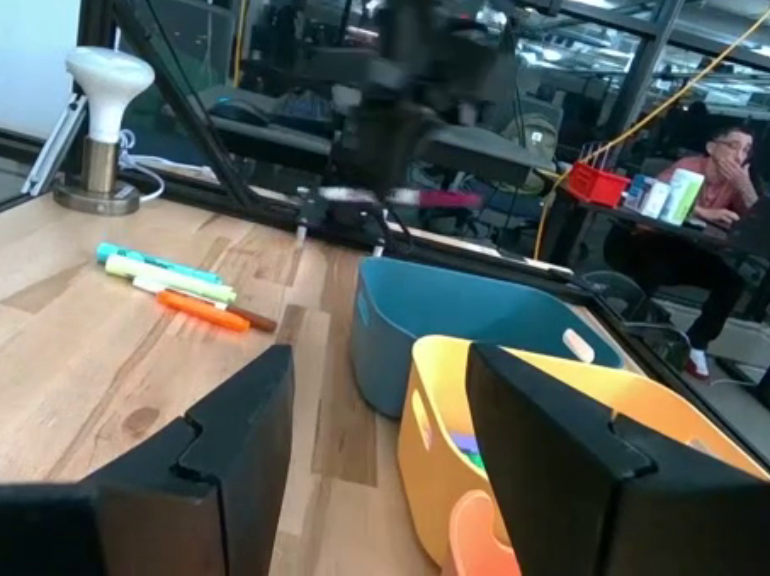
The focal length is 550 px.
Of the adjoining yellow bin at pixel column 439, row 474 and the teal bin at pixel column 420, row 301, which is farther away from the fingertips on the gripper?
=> the teal bin
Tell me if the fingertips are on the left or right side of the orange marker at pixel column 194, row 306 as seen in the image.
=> right
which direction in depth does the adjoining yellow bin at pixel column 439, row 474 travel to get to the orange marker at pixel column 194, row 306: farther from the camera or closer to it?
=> farther
